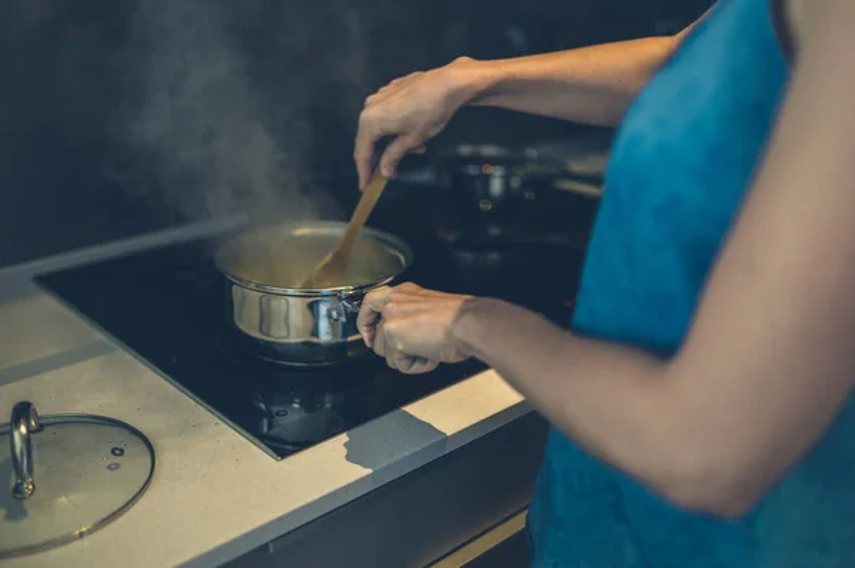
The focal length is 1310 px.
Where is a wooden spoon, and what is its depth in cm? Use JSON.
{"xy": [348, 238], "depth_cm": 137.1}
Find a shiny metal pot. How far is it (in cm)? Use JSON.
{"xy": [305, 308], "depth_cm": 127.3}
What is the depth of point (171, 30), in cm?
154.0
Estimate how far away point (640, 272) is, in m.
1.05
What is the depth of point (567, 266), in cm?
158.8
